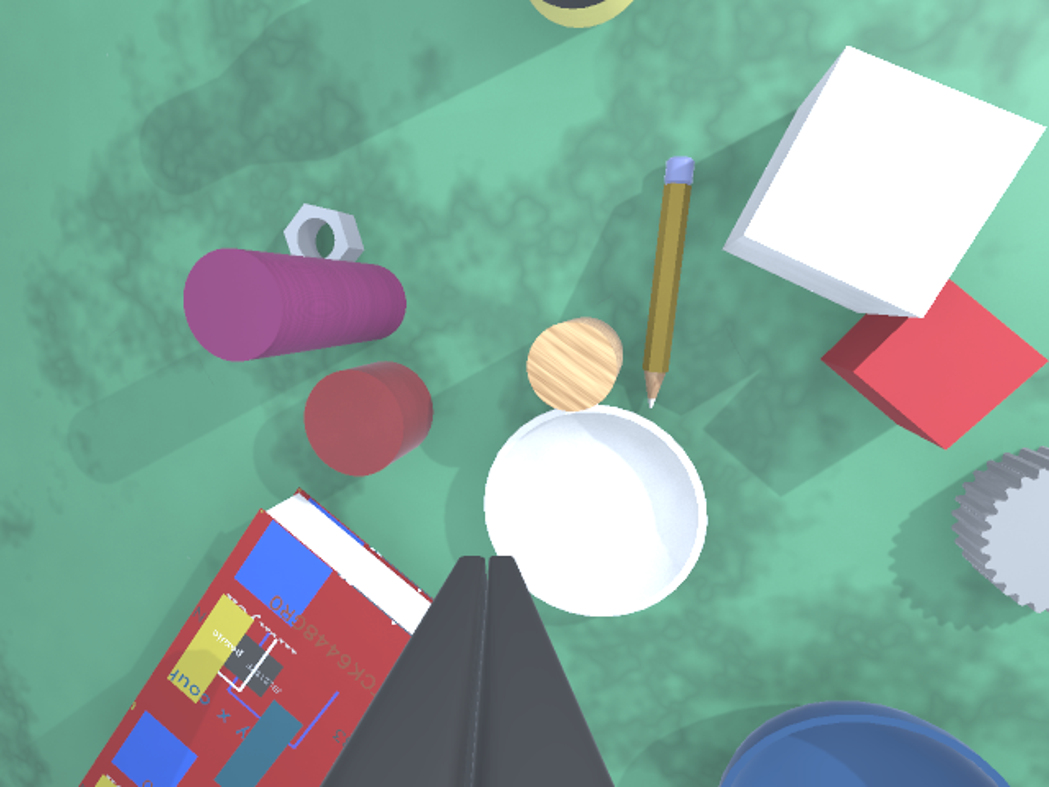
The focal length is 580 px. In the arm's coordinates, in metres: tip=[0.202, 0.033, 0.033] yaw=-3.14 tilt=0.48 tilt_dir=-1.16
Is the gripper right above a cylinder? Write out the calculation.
Cylinder: at (576, 363)
Where the gripper would land: (567, 438)
Gap right in the image ~ 0.008 m
Gap up in the image ~ 0.035 m
Image right, in the arm's axes = (cos(yaw), sin(yaw)) = (cos(-3.14), sin(-3.14)) = (-1.000, -0.002)
Image up, in the arm's axes = (-sin(yaw), cos(yaw)) = (0.002, -1.000)
Move = gap right * image right + gap up * image up = 0.008 * (-1.000, -0.002) + 0.035 * (0.002, -1.000) = (-0.008, -0.035) m
Target = tip + move = (0.202, 0.033) + (-0.008, -0.035) = (0.194, -0.002) m
Length of the move = sqrt((-0.008)**2 + (-0.035)**2) = 0.036 m
Lined up (within 0.02 m)? 0.036 >= 0.02, so no
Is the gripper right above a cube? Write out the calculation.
Cube: at (935, 364)
Where the gripper would land: (567, 438)
Gap right in the image ~ 0.116 m
Gap up in the image ~ 0.035 m
Image right, in the arm's axes = (cos(yaw), sin(yaw)) = (cos(-3.14), sin(-3.14)) = (-1.000, -0.002)
Image up, in the arm's axes = (-sin(yaw), cos(yaw)) = (0.002, -1.000)
Move = gap right * image right + gap up * image up = 0.116 * (-1.000, -0.002) + 0.035 * (0.002, -1.000) = (-0.116, -0.035) m
Target = tip + move = (0.202, 0.033) + (-0.116, -0.035) = (0.086, -0.002) m
Length of the move = sqrt((-0.116)**2 + (-0.035)**2) = 0.121 m
Lined up (within 0.02 m)? 0.121 >= 0.02, so no
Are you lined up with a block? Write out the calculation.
Block: at (880, 186)
Where the gripper would land: (567, 438)
Gap right in the image ~ 0.092 m
Gap up in the image ~ 0.085 m
Image right, in the arm's axes = (cos(yaw), sin(yaw)) = (cos(-3.14), sin(-3.14)) = (-1.000, -0.002)
Image up, in the arm's axes = (-sin(yaw), cos(yaw)) = (0.002, -1.000)
Move = gap right * image right + gap up * image up = 0.092 * (-1.000, -0.002) + 0.085 * (0.002, -1.000) = (-0.092, -0.085) m
Target = tip + move = (0.202, 0.033) + (-0.092, -0.085) = (0.110, -0.052) m
Length of the move = sqrt((-0.092)**2 + (-0.085)**2) = 0.125 m
Lined up (within 0.02 m)? 0.125 >= 0.02, so no
